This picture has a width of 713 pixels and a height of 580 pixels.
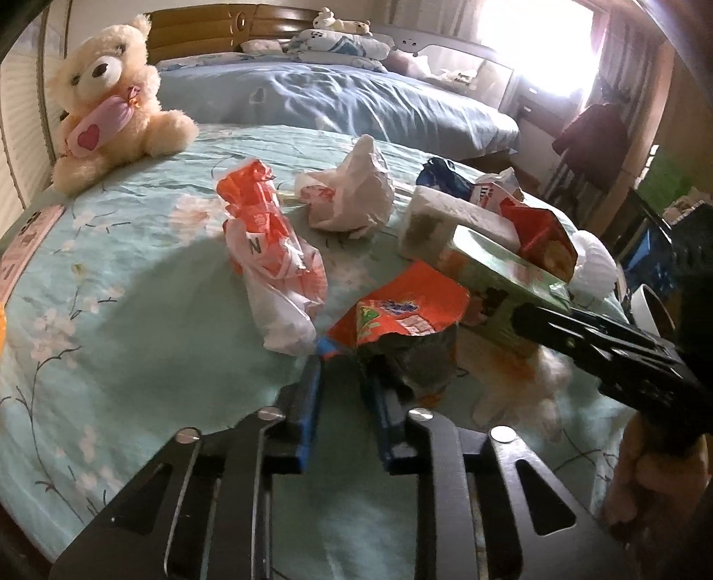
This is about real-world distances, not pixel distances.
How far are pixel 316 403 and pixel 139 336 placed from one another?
0.10m

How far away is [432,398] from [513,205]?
150 mm

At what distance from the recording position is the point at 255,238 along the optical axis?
0.12 meters

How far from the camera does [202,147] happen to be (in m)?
0.27

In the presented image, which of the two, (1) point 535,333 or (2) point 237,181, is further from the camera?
(2) point 237,181

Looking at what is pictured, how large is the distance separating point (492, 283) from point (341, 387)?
94mm

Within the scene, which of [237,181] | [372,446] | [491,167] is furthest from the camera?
[491,167]

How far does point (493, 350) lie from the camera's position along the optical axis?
0.15 m

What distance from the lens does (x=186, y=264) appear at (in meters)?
0.15

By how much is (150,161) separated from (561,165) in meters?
2.56

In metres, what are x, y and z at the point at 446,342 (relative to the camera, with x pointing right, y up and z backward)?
(0.040, -0.019, -0.100)

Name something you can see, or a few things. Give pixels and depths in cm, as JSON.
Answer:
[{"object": "orange snack wrapper", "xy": [400, 320], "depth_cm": 10.0}]

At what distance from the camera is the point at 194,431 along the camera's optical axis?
0.07 meters

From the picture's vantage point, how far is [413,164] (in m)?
0.31

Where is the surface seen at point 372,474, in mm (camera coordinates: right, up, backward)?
(12, -76, -98)

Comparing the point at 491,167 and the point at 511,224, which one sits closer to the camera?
the point at 511,224

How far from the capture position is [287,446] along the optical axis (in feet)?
0.22

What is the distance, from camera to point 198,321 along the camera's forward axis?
0.13 metres
